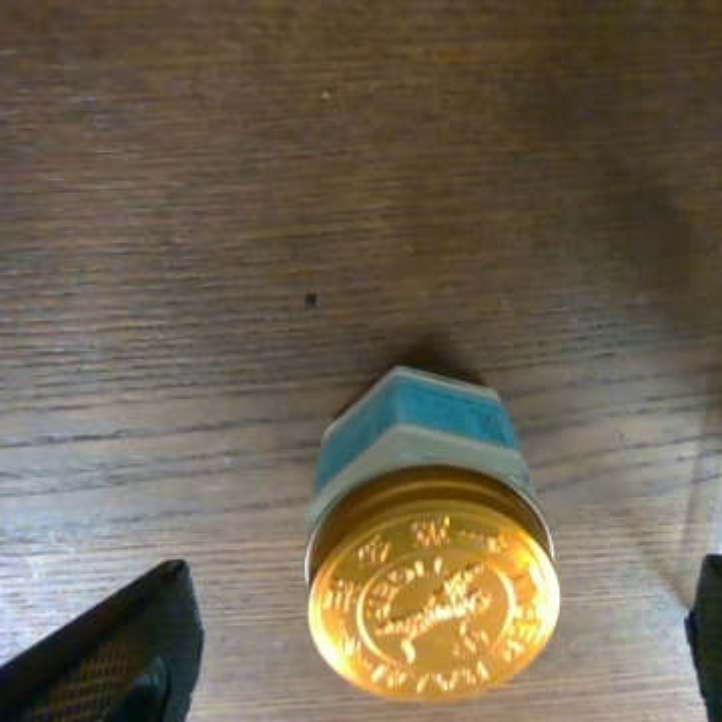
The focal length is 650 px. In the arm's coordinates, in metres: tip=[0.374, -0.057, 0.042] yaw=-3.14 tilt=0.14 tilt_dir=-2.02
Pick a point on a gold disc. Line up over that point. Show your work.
Gold disc: at (434, 588)
Spot straight below the gripper: (443, 586)
Error right in the picture ≈ -0.001 m
Error up in the picture ≈ 0.000 m
Picture right, in the arm's axes = (cos(yaw), sin(yaw)) = (cos(-3.14), sin(-3.14)) = (-1.000, -0.002)
Picture up, in the arm's axes = (-sin(yaw), cos(yaw)) = (0.002, -1.000)
Move = error right × picture right + error up × picture up = -0.001 × (-1.000, -0.002) + 0.000 × (0.002, -1.000) = (0.001, 0.000) m
Goal = tip + move = (0.374, -0.057) + (0.001, 0.000) = (0.375, -0.057) m
Length of the move = √(0.001² + 0.000²) = 0.001 m
Already lined up (within 0.02 m)? 0.001 < 0.02, so yes
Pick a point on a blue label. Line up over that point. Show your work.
Blue label: at (416, 402)
Spot straight below the gripper: (443, 586)
Error right in the picture ≈ -0.004 m
Error up in the picture ≈ 0.017 m
Picture right, in the arm's axes = (cos(yaw), sin(yaw)) = (cos(-3.14), sin(-3.14)) = (-1.000, -0.002)
Picture up, in the arm's axes = (-sin(yaw), cos(yaw)) = (0.002, -1.000)
Move = error right × picture right + error up × picture up = -0.004 × (-1.000, -0.002) + 0.017 × (0.002, -1.000) = (0.004, -0.017) m
Goal = tip + move = (0.374, -0.057) + (0.004, -0.017) = (0.378, -0.074) m
Length of the move = √(0.004² + (-0.017)²) = 0.017 m
Already lined up (within 0.02 m)? 0.017 < 0.02, so yes
